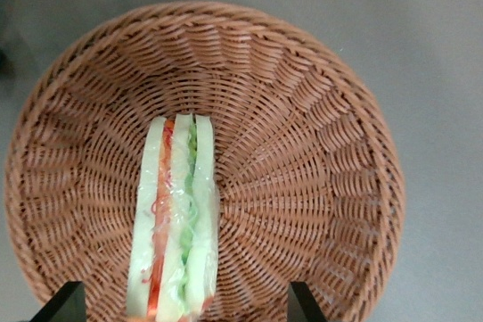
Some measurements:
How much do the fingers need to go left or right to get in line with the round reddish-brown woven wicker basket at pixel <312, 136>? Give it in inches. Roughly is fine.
4 inches right, roughly.
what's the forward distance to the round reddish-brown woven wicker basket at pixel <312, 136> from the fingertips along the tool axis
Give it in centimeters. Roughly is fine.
Roughly 12 centimeters ahead of the tips.
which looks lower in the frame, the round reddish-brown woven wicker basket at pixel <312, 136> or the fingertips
The fingertips are lower in the frame.
